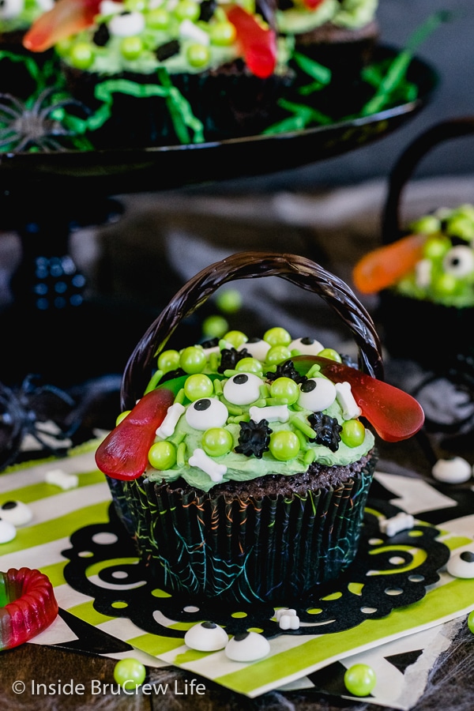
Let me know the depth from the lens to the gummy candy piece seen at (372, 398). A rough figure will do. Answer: 40 cm
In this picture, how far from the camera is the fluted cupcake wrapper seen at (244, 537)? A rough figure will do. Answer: 39 cm
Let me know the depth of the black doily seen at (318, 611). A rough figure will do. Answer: 40 cm
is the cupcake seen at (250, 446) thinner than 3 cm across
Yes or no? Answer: no
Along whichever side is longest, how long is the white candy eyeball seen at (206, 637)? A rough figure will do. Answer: 1 cm
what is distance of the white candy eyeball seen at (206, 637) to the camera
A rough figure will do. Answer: 38 cm
